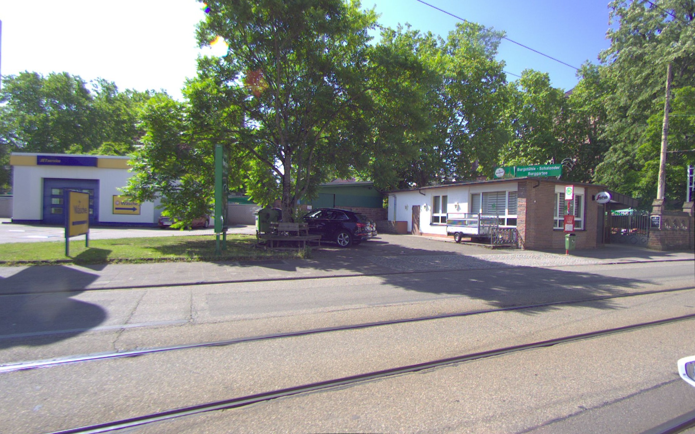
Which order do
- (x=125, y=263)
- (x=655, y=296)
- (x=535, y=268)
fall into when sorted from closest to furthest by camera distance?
1. (x=655, y=296)
2. (x=125, y=263)
3. (x=535, y=268)

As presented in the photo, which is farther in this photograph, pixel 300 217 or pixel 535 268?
pixel 300 217

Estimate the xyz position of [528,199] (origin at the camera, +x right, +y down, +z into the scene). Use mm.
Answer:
(8808, -953, 17604)

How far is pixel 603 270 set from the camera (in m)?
10.7

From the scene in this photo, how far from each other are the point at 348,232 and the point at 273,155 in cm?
441

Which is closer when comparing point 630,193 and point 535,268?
point 535,268

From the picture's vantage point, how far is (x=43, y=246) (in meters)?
9.88

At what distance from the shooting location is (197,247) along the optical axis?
11.2m

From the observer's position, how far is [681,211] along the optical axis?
22163 mm

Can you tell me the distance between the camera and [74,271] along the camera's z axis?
7.94 metres

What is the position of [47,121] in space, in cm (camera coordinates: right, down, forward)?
(-3515, -1100, 4145)

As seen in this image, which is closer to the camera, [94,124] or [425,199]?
[425,199]

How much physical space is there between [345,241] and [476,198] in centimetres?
957

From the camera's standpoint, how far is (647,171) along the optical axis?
2516cm

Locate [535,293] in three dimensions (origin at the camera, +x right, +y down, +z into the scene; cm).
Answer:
(370, 141, 713)

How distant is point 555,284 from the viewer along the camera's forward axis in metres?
8.03

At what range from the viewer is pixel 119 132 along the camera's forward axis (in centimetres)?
4366

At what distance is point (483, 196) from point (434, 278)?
44.6 ft

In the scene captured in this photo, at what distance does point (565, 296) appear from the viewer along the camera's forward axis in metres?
6.97

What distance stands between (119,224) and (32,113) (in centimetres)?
3351

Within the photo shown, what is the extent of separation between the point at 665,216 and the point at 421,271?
2088 centimetres

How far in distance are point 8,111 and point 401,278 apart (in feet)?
204

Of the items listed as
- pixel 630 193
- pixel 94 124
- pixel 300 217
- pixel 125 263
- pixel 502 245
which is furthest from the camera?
pixel 94 124
